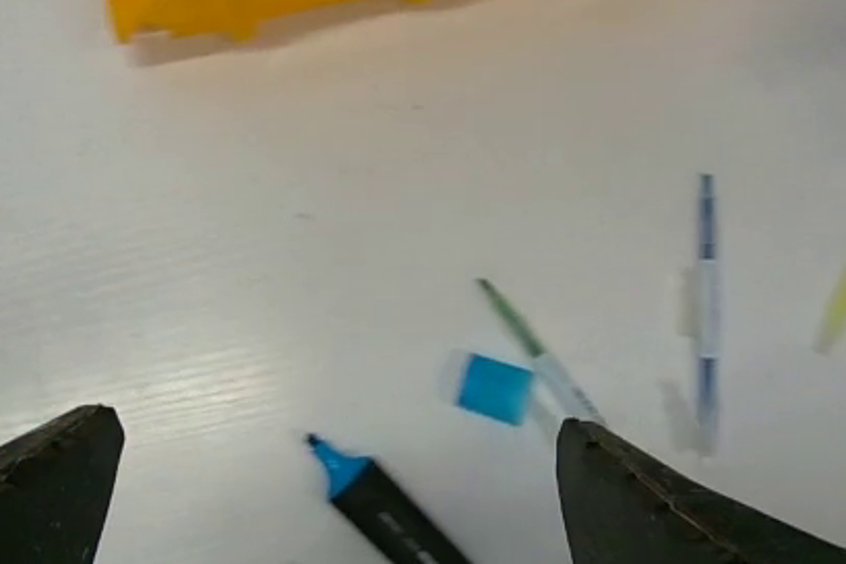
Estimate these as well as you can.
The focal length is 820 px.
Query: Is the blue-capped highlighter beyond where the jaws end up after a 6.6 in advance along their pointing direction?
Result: No.
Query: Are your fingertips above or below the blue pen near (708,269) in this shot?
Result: Below.
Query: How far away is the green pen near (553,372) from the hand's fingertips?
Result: Approximately 9.8 in.
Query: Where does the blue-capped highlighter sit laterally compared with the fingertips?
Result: Right 0.3 in.
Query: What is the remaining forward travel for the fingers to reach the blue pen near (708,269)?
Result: Approximately 7.8 in.
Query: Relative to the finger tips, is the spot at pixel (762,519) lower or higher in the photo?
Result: Lower.
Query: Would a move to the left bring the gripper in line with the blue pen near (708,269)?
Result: No.
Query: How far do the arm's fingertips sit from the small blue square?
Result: Approximately 9.1 in.
